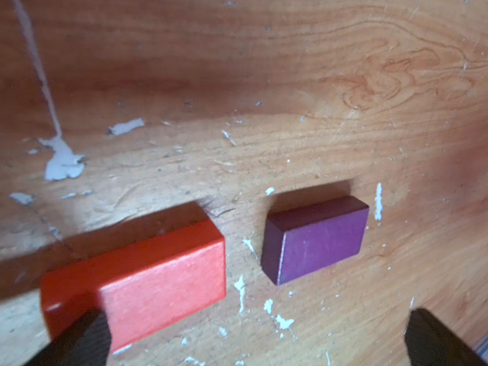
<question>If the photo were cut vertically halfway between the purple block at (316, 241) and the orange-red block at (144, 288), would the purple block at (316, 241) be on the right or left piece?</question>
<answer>right</answer>
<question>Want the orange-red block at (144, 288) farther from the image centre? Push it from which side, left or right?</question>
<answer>right</answer>
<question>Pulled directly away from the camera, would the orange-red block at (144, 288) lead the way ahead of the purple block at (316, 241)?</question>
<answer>no</answer>
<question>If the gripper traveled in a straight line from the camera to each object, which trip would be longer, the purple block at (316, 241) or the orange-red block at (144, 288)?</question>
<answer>the purple block</answer>
